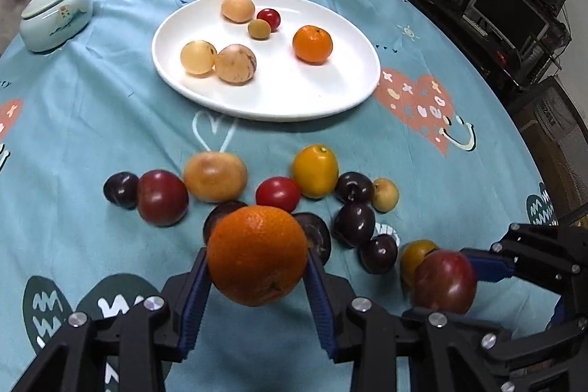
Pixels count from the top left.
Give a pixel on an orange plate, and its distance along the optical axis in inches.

No orange plate visible.

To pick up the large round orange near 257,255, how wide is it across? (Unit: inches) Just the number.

1.6

